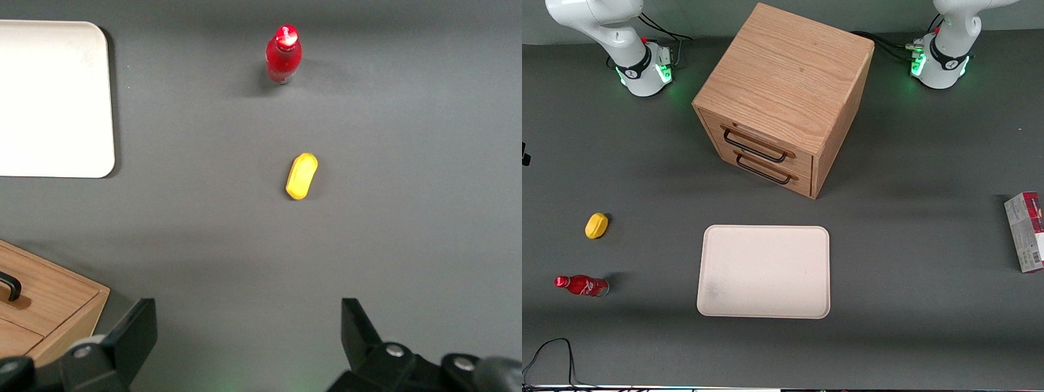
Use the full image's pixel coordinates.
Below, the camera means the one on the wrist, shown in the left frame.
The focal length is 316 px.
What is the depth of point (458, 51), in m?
0.540
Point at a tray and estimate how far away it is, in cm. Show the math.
Pixel: (49, 98)
Endpoints: (57, 21), (57, 177)
Size in the image = 177 - 21 = 156 px
Physical size: about 26.8 cm
Depth = focal length * physical size / size in the image = 316 * 26.8 / 156 = 54.3 cm
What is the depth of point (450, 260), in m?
0.610
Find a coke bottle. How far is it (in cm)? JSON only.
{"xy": [283, 56], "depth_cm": 42.3}
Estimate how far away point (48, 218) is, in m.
0.593
